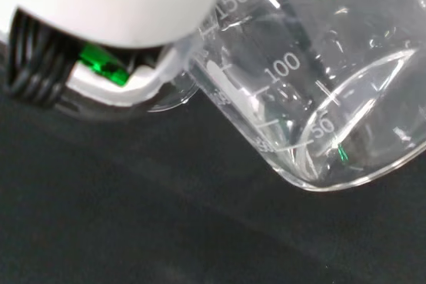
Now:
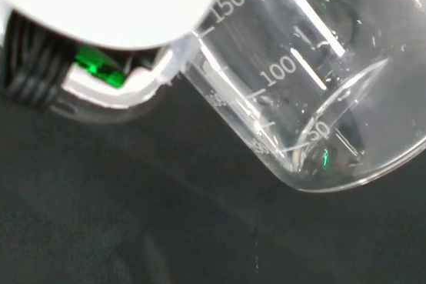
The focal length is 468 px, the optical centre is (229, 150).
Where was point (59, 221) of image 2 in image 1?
[117, 270]
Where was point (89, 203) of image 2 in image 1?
[145, 249]
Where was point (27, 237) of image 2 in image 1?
out of view
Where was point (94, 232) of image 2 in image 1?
[152, 279]
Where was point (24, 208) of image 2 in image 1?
[84, 259]
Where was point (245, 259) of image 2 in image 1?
out of view
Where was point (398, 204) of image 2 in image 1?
out of view
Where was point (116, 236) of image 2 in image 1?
[175, 282]
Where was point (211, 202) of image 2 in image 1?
[273, 237]
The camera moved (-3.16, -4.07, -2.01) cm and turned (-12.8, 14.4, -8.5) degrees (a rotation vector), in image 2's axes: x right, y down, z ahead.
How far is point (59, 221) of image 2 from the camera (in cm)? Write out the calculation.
In image 1: (117, 270)
Lens distortion: small
With the camera's turn undone = (117, 270) rotated by (12.8, -14.4, 8.5) degrees = (-23, 141)
Disparity in x = -23 − 59 = -82 px
Pixels from centre = -23 − 229 = -252 px
Depth = (focal length × move right − pixels from centre × move ahead) ÷ disparity = (468 × (-3.16) − (-252) × (-2.01)) ÷ (-82) = (-1478.88 − 506.52) ÷ (-82) = -1985.4 ÷ (-82) = 24.2 cm
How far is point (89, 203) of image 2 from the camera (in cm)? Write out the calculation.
In image 1: (145, 249)
Lens distortion: small
With the camera's turn undone = (145, 249) rotated by (12.8, -14.4, 8.5) degrees = (11, 123)
Disparity in y = 123 − 203 = -80 px
Pixels from centre = 123 − 150 = -27 px
Depth = (focal length × move down − pixels from centre × move ahead) ÷ disparity = (468 × (-4.07) − (-27) × (-2.01)) ÷ (-80) = (-1904.76 − 54.27) ÷ (-80) = -1959.03 ÷ (-80) = 24.5 cm
